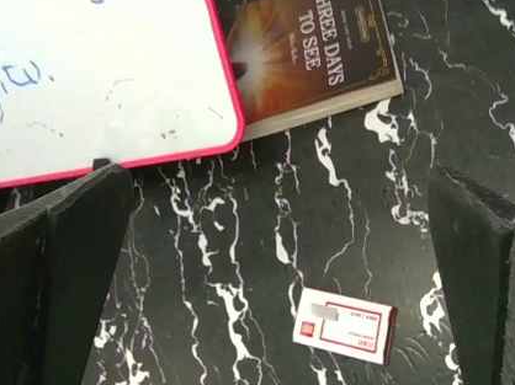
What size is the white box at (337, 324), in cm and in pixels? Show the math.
Real span ≈ 7.0 cm
Endpoints: (297, 315), (391, 336)
Apparent span = √((391 − 297)² + (336 − 315)²) = 96 px
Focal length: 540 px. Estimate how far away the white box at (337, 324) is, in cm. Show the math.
Depth = focal length × real span ÷ apparent span = 540 × 7.0 ÷ 96 = 39.4 cm
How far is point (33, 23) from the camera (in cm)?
46.0
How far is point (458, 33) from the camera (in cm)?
44.2
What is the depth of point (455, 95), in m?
0.42
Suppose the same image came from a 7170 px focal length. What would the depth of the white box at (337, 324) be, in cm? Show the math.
Depth = focal length × real span ÷ apparent span = 7170 × 7.0 ÷ 96 = 522.8 cm
